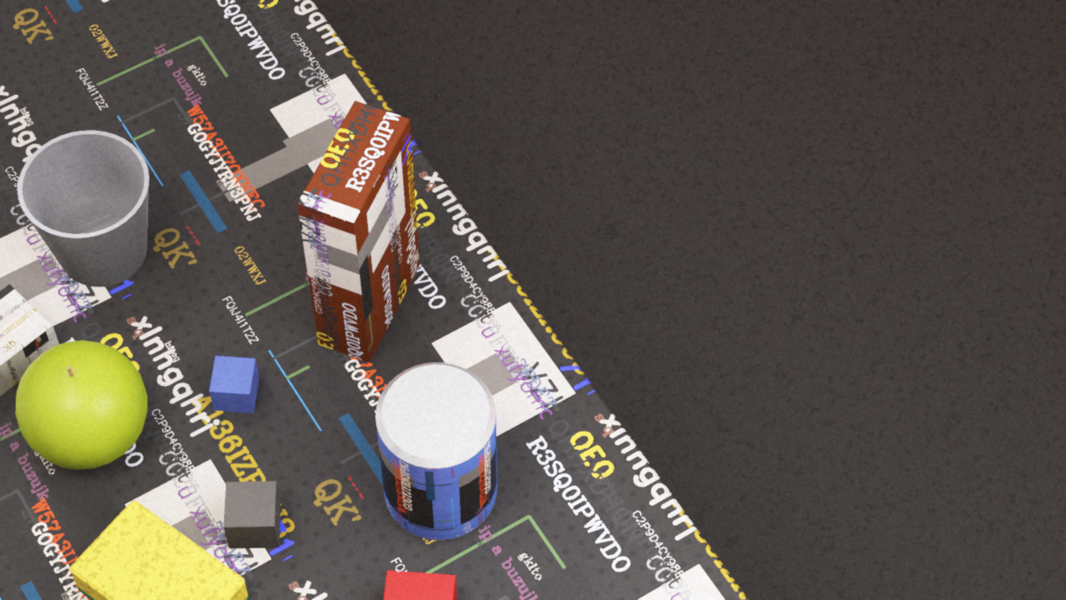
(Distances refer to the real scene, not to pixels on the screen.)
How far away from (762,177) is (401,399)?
1.292m

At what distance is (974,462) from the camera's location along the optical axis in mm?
2361

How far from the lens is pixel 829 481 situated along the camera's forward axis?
234.8cm

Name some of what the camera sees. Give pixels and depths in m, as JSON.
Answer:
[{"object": "can", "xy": [437, 450], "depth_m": 1.314}, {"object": "box", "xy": [361, 230], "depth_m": 1.345}]

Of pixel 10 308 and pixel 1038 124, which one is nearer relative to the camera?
pixel 10 308

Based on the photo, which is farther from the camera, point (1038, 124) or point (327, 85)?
point (1038, 124)

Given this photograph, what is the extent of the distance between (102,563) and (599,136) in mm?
1328

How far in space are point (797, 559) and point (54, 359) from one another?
3.648ft

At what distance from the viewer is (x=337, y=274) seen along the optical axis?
4.548 feet

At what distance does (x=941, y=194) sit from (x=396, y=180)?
51.03 inches

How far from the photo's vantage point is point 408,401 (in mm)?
1331

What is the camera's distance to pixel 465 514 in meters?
1.376

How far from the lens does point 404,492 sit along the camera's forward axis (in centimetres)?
135.4

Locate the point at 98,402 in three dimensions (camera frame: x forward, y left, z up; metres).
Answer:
(1.373, 0.276, -0.065)

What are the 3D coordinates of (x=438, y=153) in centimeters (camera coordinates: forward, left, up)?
(257.1, 11.2, 17.4)

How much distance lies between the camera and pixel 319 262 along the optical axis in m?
1.383

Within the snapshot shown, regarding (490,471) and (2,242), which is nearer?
(490,471)

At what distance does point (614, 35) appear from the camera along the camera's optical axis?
105.00 inches
